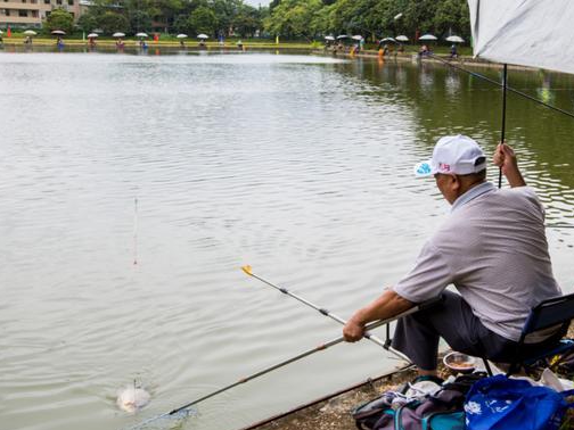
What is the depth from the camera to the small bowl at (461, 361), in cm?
338.5
